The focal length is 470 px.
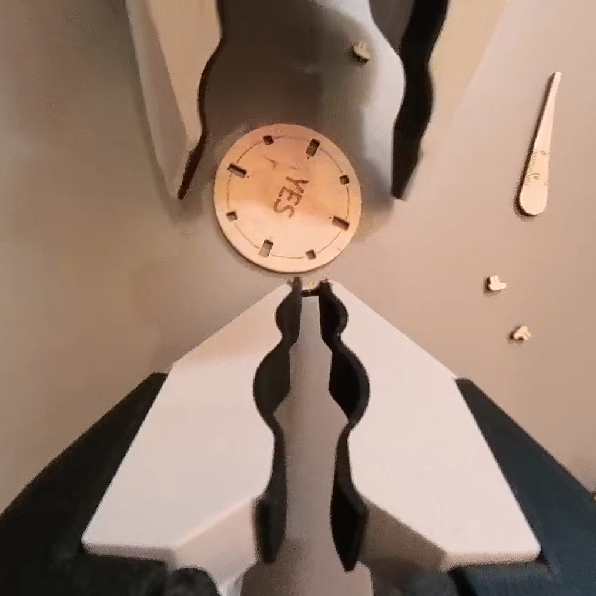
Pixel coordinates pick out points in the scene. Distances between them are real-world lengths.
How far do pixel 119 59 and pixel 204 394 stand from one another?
0.443 feet

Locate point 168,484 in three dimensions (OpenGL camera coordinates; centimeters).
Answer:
(-2.0, -2.9, -7.1)

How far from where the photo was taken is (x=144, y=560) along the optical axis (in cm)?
6.2

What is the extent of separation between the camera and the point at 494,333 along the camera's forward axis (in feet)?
0.600

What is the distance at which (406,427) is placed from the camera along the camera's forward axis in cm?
8.1

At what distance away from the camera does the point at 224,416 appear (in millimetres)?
84

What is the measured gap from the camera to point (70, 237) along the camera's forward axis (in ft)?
0.532

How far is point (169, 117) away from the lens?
0.131 meters

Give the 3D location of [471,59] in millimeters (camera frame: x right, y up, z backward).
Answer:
(50, 67, -138)

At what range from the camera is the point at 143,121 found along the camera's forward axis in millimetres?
170

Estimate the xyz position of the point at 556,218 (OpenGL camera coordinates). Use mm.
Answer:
(106, 32, -192)

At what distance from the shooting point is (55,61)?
0.547ft

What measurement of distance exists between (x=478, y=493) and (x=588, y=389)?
150mm

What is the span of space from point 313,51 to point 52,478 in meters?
0.167

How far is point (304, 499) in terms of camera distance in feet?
0.542
